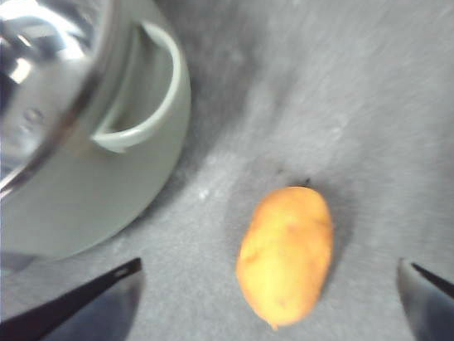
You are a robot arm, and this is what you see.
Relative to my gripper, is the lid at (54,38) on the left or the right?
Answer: left
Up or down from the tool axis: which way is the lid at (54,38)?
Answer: up
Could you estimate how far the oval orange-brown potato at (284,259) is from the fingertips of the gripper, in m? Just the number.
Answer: 0.103
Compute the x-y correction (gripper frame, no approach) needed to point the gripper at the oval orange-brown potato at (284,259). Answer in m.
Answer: right by 0.008, down by 0.050
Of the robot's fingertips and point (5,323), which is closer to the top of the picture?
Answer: the robot's fingertips
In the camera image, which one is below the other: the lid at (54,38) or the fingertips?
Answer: the fingertips
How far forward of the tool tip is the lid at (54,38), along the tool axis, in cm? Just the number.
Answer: 20.4
